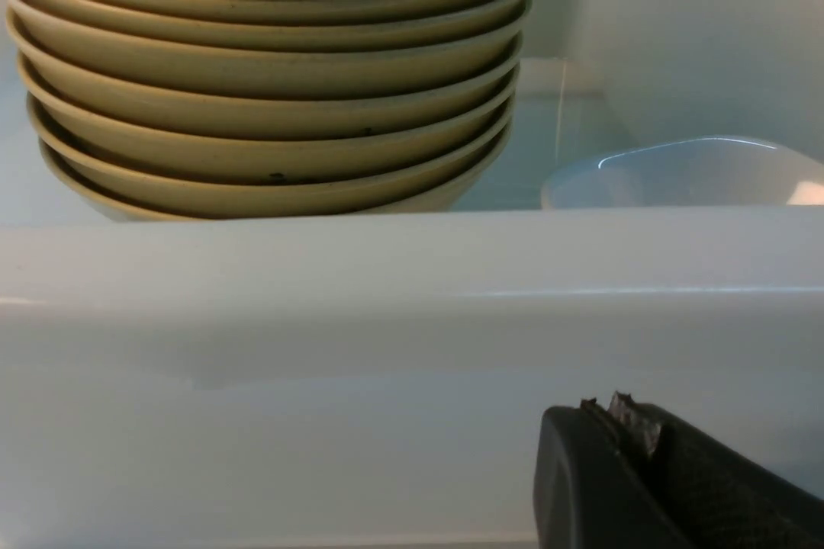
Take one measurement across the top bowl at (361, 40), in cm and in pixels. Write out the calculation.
True span ≈ 13.1 cm
Edges: (91, 25), (499, 25)
Apparent span = 499 − 91 = 408 px
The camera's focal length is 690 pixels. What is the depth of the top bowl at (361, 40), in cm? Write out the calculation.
Distance = focal length × true span ÷ apparent span = 690 × 13.1 ÷ 408 = 22.2 cm
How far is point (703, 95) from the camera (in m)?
0.388
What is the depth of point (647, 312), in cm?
12.1
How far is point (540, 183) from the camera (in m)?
0.416
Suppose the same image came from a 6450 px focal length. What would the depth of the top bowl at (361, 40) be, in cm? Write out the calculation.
Distance = focal length × true span ÷ apparent span = 6450 × 13.1 ÷ 408 = 207.1 cm
